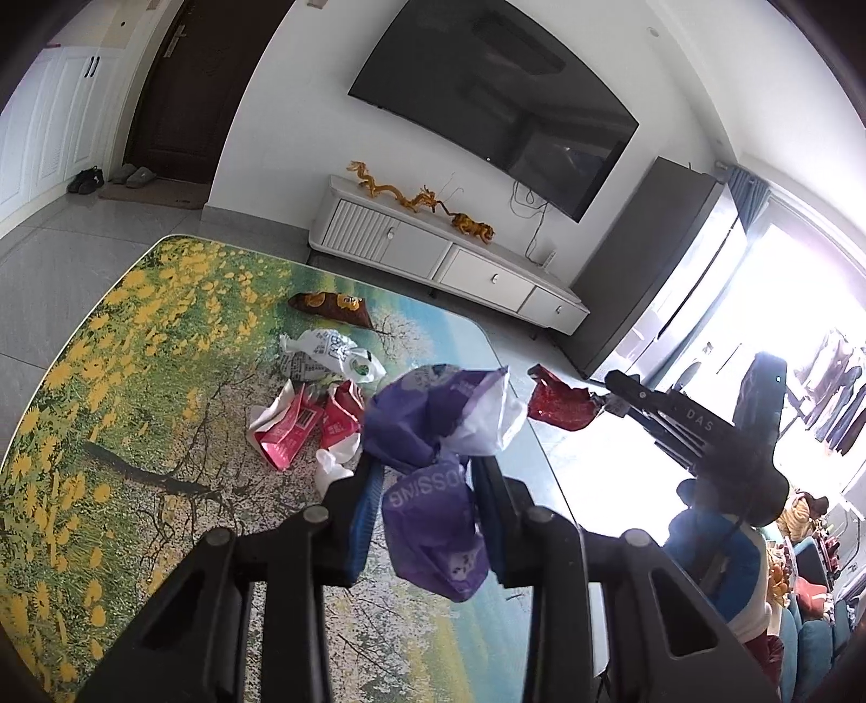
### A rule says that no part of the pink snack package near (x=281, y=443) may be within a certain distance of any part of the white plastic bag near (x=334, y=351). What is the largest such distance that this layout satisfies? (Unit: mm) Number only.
32

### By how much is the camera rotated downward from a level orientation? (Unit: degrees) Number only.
30

